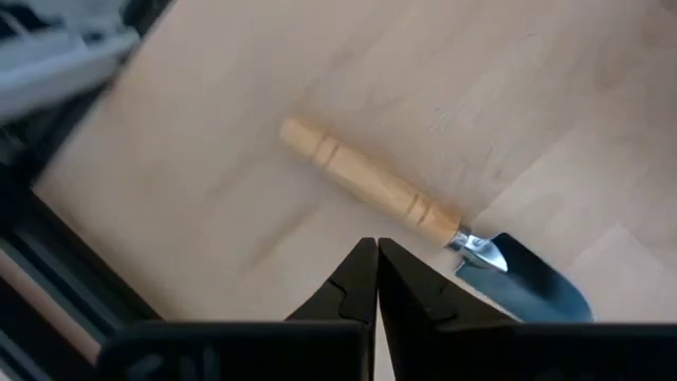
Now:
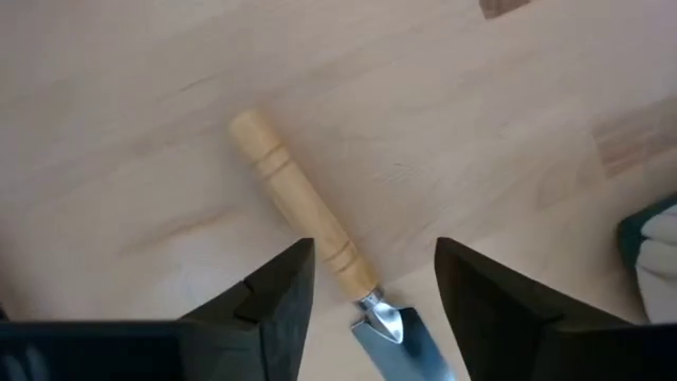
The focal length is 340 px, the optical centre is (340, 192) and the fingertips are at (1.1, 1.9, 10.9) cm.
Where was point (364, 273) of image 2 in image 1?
[443, 216]
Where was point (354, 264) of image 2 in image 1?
[430, 211]
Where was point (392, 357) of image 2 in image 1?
[504, 287]
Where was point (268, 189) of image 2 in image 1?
[330, 175]
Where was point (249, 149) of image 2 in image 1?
[302, 147]
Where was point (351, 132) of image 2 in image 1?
[384, 97]
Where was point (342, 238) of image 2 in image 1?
[410, 193]
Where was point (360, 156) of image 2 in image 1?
[399, 115]
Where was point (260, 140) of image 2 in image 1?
[308, 136]
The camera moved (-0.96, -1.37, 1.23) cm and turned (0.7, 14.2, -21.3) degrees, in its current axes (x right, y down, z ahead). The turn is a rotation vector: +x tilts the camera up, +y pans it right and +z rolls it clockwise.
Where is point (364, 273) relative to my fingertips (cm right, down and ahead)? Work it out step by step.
Same point in image 1: (443, 216)
Lens distortion: small
Corrected for the turn = (443, 216) rotated by (-0.7, -14.2, 21.3) degrees = (342, 238)
Shift in y = 238 - 273 = -35 px
Pixels from centre = 238 - 192 = 46 px
Depth = (focal length · move down - pixels from centre · move ahead) / shift = (340 · (-1.37) - 46 · 1.23) / (-35) = (-465.8 - 56.58) / (-35) = -522.38 / (-35) = 14.9 cm
Right of the camera = (x - centre x) · depth / focal length = (364 - 340) · 14.9 / 340 = 1.1 cm
Down from the camera = (y - centre y) · depth / focal length = (273 - 192) · 14.9 / 340 = 3.5 cm
From the fingertips = (right, down, depth) - fingertips = (1.1, 3.5, 14.9) - (1.1, 1.9, 10.9) = (0.0, 1.6, 4.0) cm
Between the fingers? no
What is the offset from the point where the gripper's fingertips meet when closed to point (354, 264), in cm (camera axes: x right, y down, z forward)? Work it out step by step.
Same point in image 1: (430, 211)
Lens distortion: small
Corrected for the turn = (430, 211) rotated by (-0.7, -14.2, 21.3) degrees = (332, 230)
Shift in y = 230 - 264 = -34 px
Pixels from centre = 230 - 192 = 38 px
Depth = (focal length · move down - pixels from centre · move ahead) / shift = (340 · (-1.37) - 38 · 1.23) / (-34) = (-465.8 - 46.74) / (-34) = -512.54 / (-34) = 15.1 cm
Right of the camera = (x - centre x) · depth / focal length = (354 - 340) · 15.1 / 340 = 0.6 cm
Down from the camera = (y - centre y) · depth / focal length = (264 - 192) · 15.1 / 340 = 3.2 cm
From the fingertips = (right, down, depth) - fingertips = (0.6, 3.2, 15.1) - (1.1, 1.9, 10.9) = (-0.5, 1.3, 4.2) cm
Between the fingers? no
